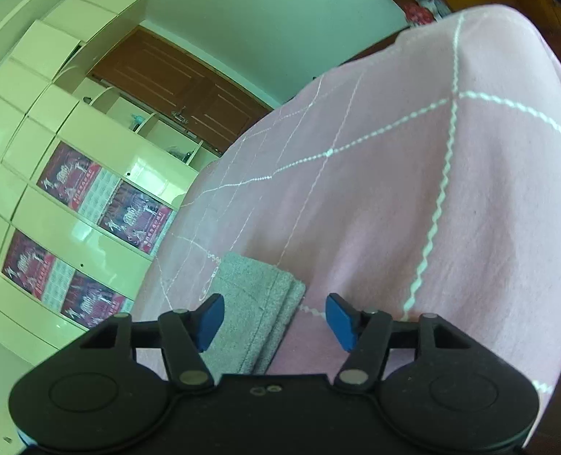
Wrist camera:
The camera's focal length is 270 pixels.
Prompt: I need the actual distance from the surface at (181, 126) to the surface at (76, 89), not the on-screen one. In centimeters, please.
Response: roughly 105.9 centimeters

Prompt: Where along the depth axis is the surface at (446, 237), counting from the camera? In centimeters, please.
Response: roughly 11.0 centimeters

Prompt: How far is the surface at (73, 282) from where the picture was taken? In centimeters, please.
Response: roughly 143.7 centimeters

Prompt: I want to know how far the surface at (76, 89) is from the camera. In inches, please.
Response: roughly 63.2 inches

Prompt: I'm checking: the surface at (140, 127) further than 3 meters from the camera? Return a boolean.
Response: false

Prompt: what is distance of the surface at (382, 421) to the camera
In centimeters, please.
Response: roughly 4.1 centimeters

